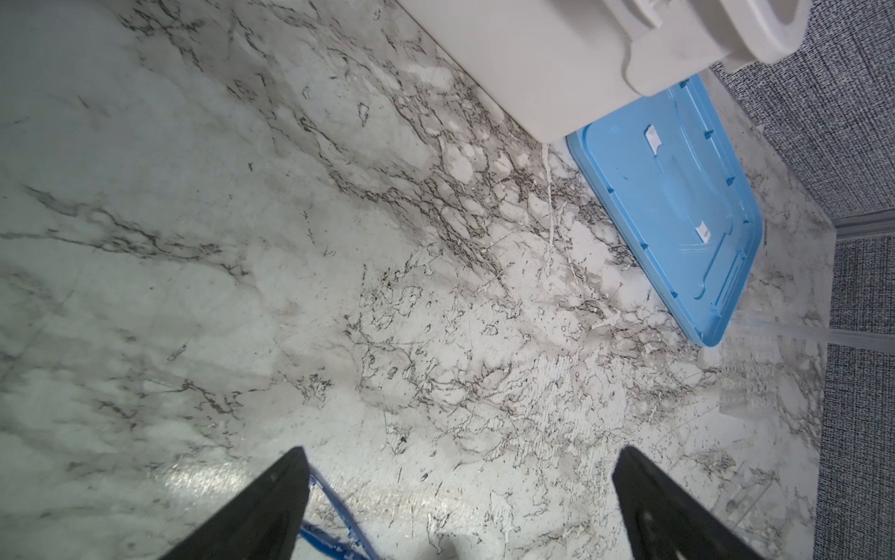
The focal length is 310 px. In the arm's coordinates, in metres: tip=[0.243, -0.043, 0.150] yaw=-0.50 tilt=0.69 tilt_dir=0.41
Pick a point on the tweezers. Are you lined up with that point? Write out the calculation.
Tweezers: at (351, 523)
Where the gripper would land if it went straight down: (364, 376)
Gap right in the picture ≈ -0.009 m
Gap up in the picture ≈ -0.090 m
Picture right, in the arm's axes = (cos(yaw), sin(yaw)) = (cos(-0.50), sin(-0.50)) = (0.878, -0.479)
Picture up, in the arm's axes = (-sin(yaw), cos(yaw)) = (0.479, 0.878)
Move = gap right × picture right + gap up × picture up = -0.009 × (0.878, -0.479) + (-0.090) × (0.479, 0.878) = (-0.051, -0.075) m
Goal = tip + move = (0.243, -0.043) + (-0.051, -0.075) = (0.192, -0.118) m
Distance to move = √((-0.051)² + (-0.075)²) = 0.091 m
Lined up (within 0.02 m)? 0.091 ≥ 0.02, so no
